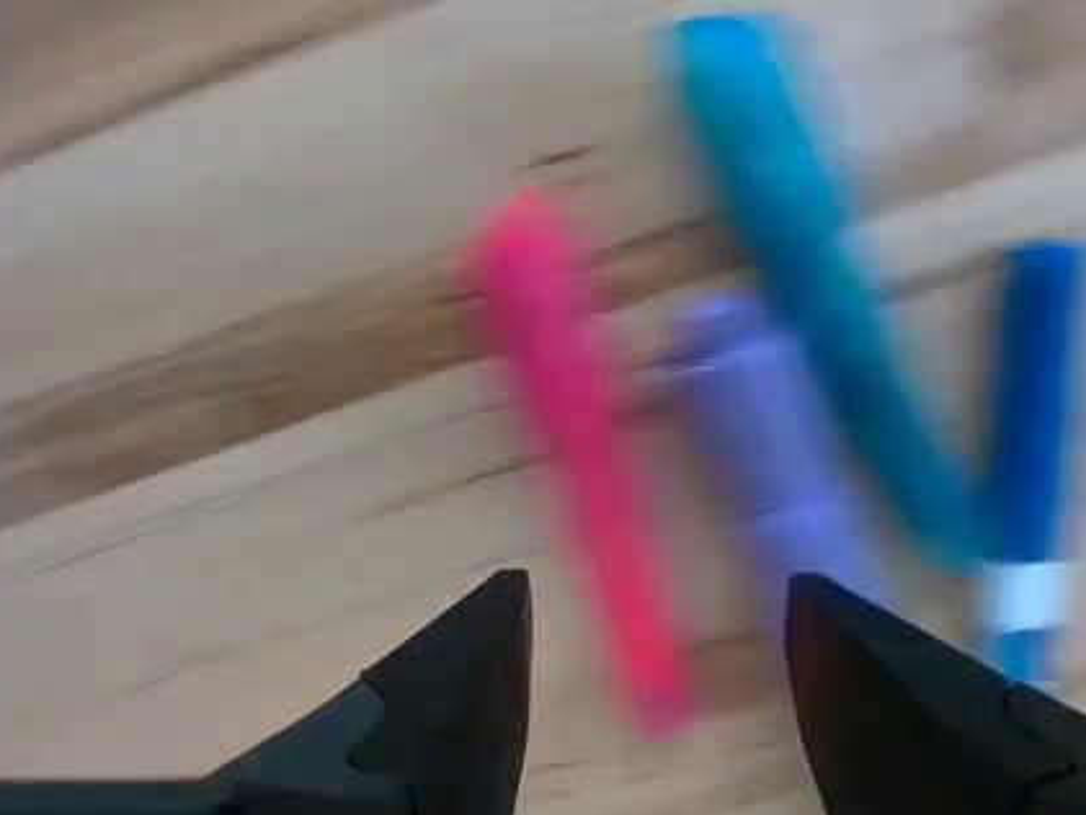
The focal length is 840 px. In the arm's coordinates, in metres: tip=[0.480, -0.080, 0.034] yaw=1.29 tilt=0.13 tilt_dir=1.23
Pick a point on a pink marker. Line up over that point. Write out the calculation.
Pink marker: at (579, 452)
Where the gripper would land: (648, 553)
Error right in the picture ≈ -0.010 m
Error up in the picture ≈ 0.017 m
Picture right, in the arm's axes = (cos(yaw), sin(yaw)) = (cos(1.29), sin(1.29)) = (0.277, 0.961)
Picture up, in the arm's axes = (-sin(yaw), cos(yaw)) = (-0.961, 0.277)
Move = error right × picture right + error up × picture up = -0.010 × (0.277, 0.961) + 0.017 × (-0.961, 0.277) = (-0.019, -0.005) m
New position = tip + move = (0.480, -0.080) + (-0.019, -0.005) = (0.461, -0.085) m
Distance to move = √((-0.019)² + (-0.005)²) = 0.01965 m
Lined up to begin with (within 0.02 m)? 0.01965 < 0.02, so yes
